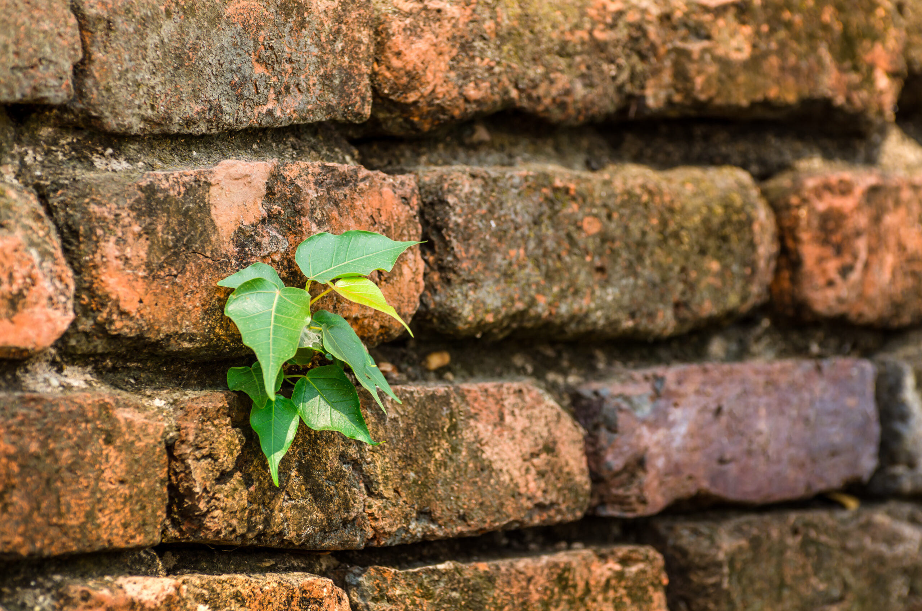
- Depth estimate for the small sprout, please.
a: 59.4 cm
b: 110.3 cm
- a
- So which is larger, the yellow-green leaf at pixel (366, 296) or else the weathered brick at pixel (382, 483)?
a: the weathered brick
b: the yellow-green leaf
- a
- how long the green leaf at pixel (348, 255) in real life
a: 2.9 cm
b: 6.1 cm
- b
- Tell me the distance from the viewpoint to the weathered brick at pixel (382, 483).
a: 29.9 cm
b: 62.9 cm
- b
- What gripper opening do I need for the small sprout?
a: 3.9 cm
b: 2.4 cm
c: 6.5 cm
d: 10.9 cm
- d
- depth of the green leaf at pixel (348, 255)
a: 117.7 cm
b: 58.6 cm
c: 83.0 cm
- b
